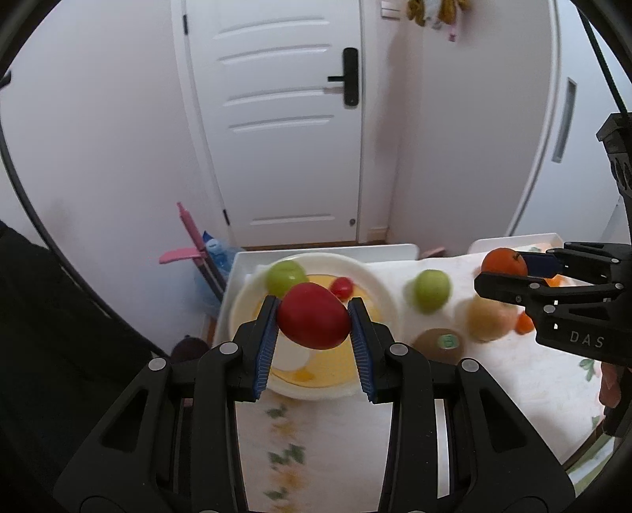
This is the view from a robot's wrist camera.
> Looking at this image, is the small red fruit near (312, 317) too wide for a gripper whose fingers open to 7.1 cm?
No
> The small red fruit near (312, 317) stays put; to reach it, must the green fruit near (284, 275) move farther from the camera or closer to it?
closer
